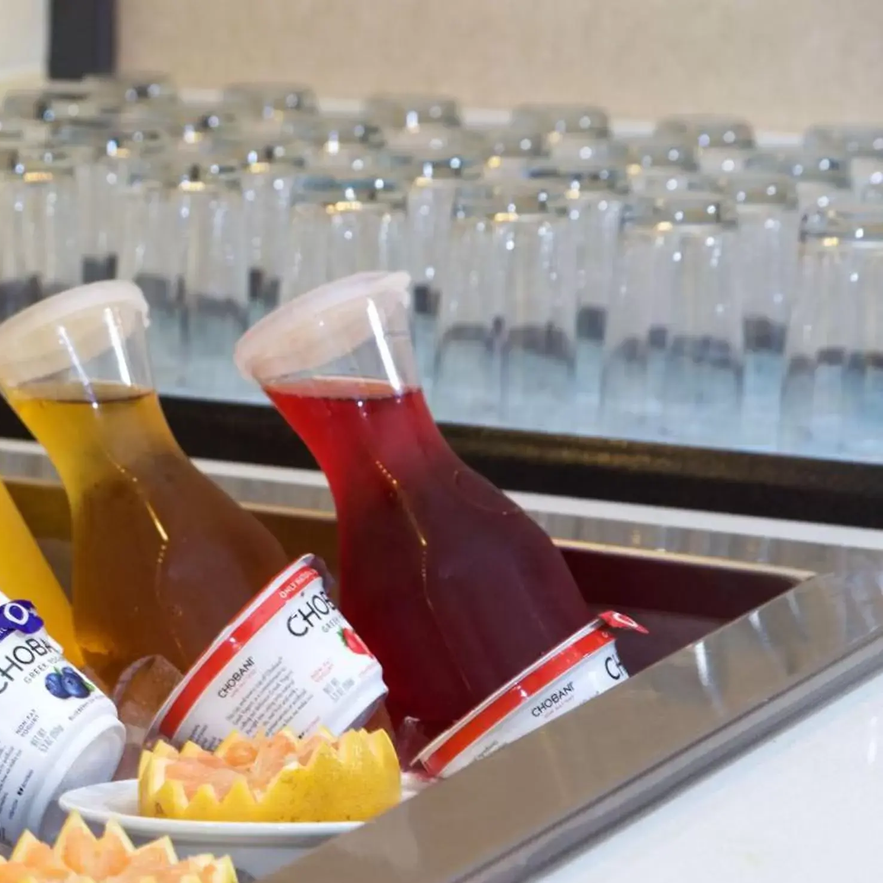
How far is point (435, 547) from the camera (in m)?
2.185
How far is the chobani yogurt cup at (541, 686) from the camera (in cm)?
209.2
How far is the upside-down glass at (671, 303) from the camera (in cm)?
238.9
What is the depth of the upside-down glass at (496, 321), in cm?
241.4
